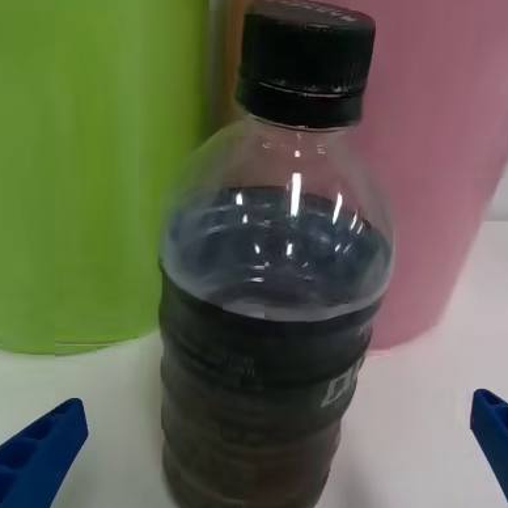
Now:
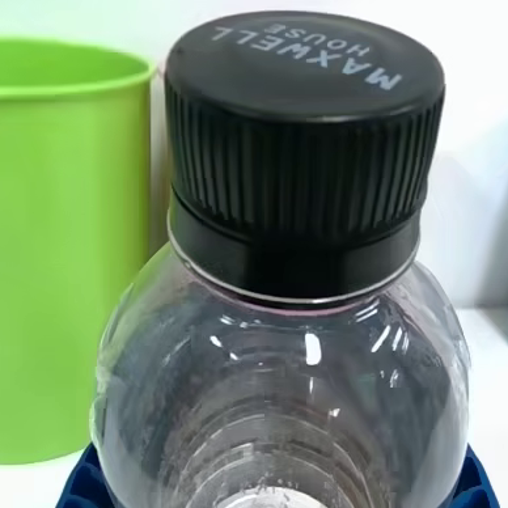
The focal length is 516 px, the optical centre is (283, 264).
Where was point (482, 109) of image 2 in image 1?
out of view
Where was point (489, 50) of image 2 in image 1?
out of view
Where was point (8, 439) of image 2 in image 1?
[31, 322]
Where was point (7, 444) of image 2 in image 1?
[29, 328]
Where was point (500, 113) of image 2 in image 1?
out of view
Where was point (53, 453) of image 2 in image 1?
[83, 344]
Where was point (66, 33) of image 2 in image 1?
out of view
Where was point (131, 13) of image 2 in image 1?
out of view
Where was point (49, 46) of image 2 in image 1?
out of view
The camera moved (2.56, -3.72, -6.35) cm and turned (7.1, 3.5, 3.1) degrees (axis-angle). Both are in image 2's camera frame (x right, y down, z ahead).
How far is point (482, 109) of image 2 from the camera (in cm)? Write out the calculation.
Match in image 1: out of view, so can't triangulate
Depth by eye ≈ 41.9 cm
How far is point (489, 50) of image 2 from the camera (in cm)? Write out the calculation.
Match in image 1: out of view, so can't triangulate
Depth by eye ≈ 39.6 cm
